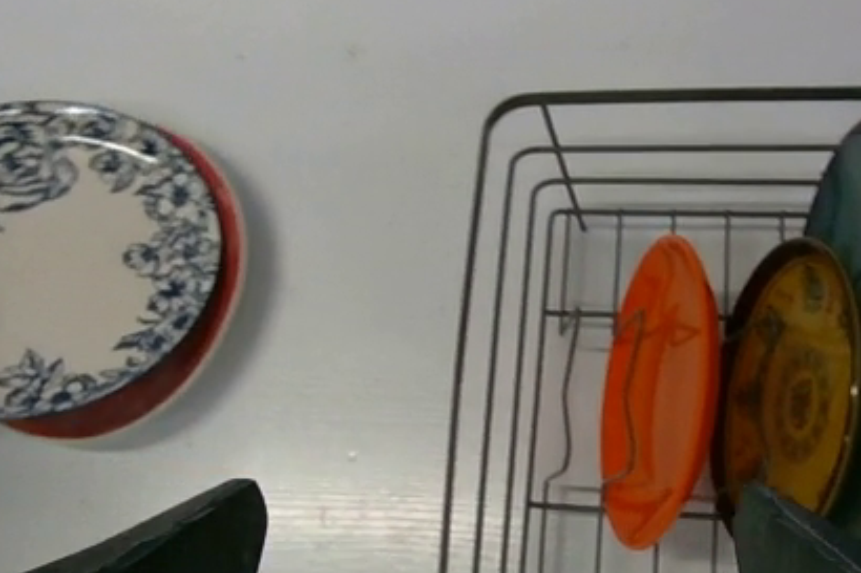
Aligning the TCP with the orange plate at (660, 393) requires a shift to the right.
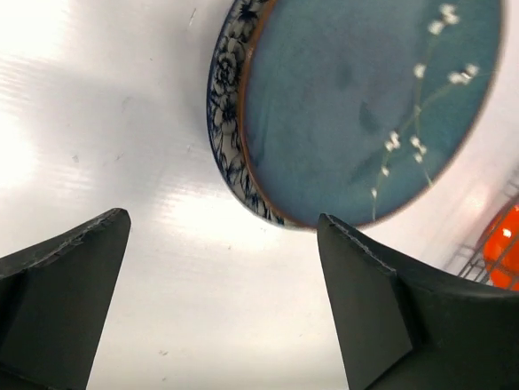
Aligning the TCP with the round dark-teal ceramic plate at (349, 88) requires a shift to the right.
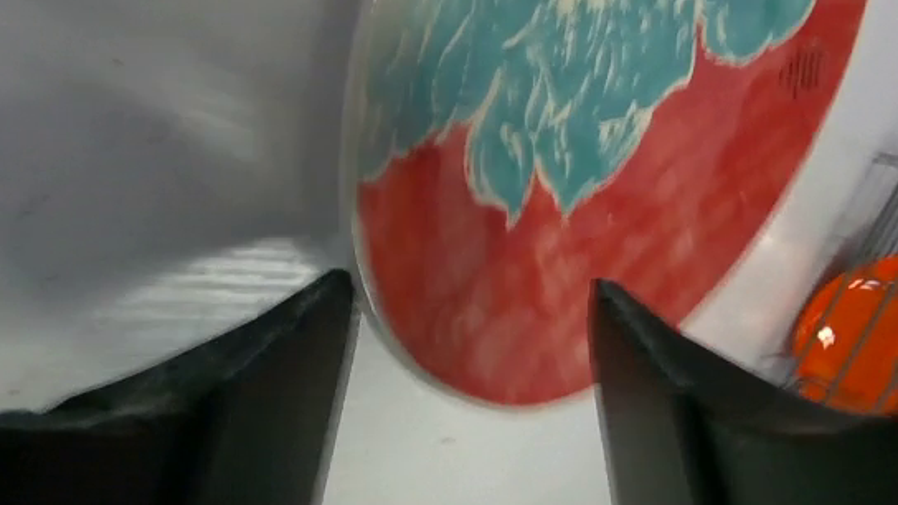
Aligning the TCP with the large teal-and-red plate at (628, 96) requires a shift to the right.
